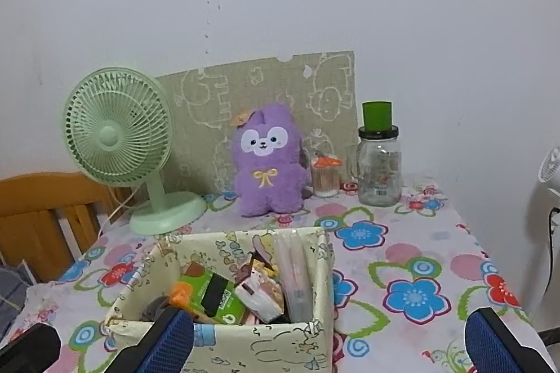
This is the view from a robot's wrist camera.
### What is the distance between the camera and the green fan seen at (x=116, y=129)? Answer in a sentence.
The green fan seen at (x=116, y=129) sits 47.3 centimeters from the camera.

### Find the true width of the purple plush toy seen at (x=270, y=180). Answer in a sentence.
The real width of the purple plush toy seen at (x=270, y=180) is roughly 12.4 centimeters.

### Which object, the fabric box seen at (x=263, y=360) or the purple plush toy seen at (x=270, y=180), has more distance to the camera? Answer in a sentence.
Between the purple plush toy seen at (x=270, y=180) and the fabric box seen at (x=263, y=360), the one that lies farther from the camera is the purple plush toy.

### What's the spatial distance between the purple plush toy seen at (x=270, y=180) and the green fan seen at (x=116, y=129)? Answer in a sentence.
The actual distance between the purple plush toy seen at (x=270, y=180) and the green fan seen at (x=116, y=129) is close to 28.7 centimeters.

